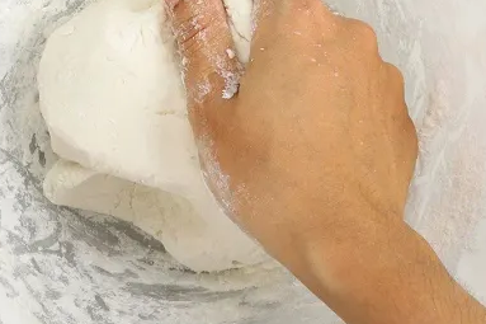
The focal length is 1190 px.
In reality, the white dough is 4.0in wide.
